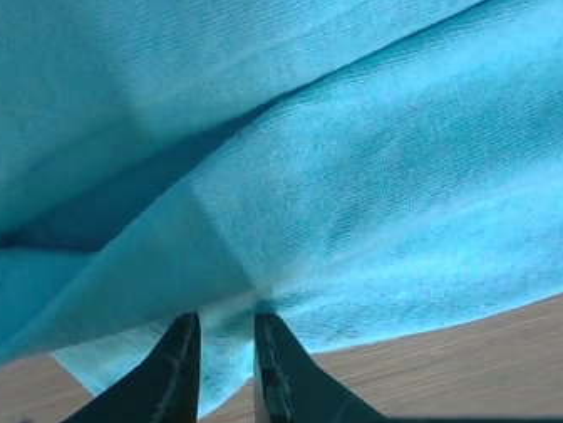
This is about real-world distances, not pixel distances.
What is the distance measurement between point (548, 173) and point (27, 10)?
0.298ft

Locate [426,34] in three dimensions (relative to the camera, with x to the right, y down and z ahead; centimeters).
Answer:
(2.1, -2.6, 9.9)

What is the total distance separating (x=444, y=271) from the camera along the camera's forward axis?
0.480 ft

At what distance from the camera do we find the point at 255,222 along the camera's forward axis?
11.6 centimetres

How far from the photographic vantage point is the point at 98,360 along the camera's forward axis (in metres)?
0.141

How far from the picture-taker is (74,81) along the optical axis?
9.1 centimetres

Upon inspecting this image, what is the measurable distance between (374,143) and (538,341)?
118mm

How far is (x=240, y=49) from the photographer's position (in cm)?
9.2

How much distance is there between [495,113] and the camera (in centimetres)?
11.0

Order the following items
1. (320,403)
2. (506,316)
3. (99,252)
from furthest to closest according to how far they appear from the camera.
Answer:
(506,316), (99,252), (320,403)

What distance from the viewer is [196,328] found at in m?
0.131

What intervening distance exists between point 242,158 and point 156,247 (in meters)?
0.023

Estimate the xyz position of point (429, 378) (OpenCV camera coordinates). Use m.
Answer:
(0.045, 0.052, 0.203)

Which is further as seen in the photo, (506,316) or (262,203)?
(506,316)

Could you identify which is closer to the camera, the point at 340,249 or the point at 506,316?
the point at 340,249

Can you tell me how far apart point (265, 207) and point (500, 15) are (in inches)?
1.85

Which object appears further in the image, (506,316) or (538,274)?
(506,316)

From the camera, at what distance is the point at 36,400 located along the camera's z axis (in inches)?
6.55

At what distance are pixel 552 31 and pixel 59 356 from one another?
110 millimetres

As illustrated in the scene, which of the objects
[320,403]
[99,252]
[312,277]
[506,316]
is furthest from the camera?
[506,316]

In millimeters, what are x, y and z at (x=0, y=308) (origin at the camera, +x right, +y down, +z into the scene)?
(-46, 16, 105)

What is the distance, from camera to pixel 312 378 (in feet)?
0.328

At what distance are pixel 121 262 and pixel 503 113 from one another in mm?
69
